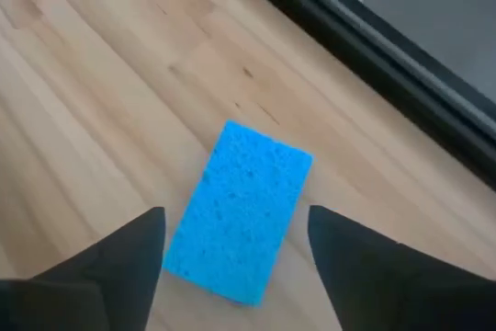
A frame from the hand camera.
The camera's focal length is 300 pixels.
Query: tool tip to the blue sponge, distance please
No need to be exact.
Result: 7 centimetres.
